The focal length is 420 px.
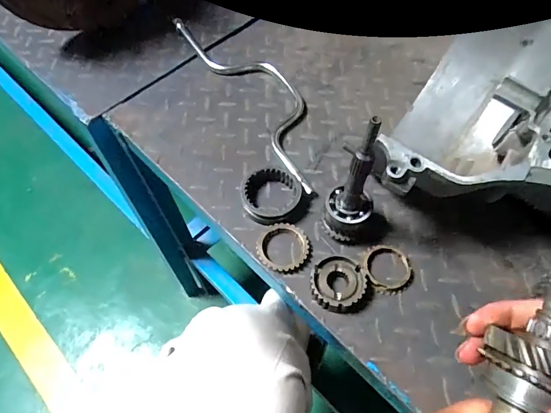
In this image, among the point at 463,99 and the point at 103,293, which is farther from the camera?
the point at 103,293

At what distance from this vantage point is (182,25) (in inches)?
25.14

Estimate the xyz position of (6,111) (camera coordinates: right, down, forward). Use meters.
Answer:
(-0.815, -0.287, 1.260)

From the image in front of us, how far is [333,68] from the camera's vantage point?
60.0 cm

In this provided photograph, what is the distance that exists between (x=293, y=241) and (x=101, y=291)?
2.855 feet

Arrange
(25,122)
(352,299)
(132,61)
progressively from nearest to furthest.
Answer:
1. (352,299)
2. (132,61)
3. (25,122)

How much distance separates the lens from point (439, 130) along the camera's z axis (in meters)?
0.537

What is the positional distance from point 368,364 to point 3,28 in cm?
75.0

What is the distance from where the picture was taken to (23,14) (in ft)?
1.862

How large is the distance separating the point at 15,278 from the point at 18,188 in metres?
0.276

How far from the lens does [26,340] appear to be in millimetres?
1152

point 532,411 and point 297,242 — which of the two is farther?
point 297,242

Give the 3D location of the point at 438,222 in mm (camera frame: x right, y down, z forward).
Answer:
(188, 19, 482)

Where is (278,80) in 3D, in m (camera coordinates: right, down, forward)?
(0.005, -0.180, 0.593)

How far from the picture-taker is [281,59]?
61.4 centimetres

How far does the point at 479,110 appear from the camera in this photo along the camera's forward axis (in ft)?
1.752

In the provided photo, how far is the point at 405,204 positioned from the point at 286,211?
5.55 inches

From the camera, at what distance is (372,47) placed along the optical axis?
2.038ft

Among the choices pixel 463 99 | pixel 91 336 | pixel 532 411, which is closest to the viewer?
pixel 532 411

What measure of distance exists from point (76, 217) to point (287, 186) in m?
0.931

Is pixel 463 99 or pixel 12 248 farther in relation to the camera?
pixel 12 248

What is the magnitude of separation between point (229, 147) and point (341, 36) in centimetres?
26.7

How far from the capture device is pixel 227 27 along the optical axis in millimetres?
665
